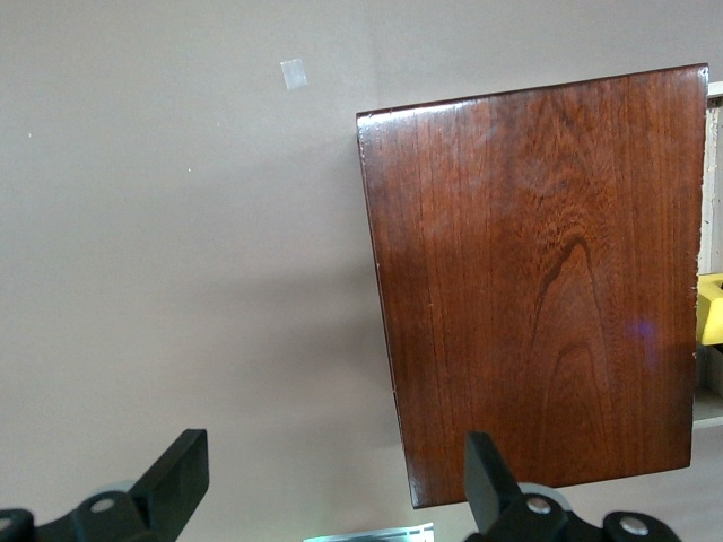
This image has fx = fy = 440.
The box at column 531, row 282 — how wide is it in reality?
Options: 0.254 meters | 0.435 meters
0.254 meters
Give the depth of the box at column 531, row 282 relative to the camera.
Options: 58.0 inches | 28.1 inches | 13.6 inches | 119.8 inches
13.6 inches
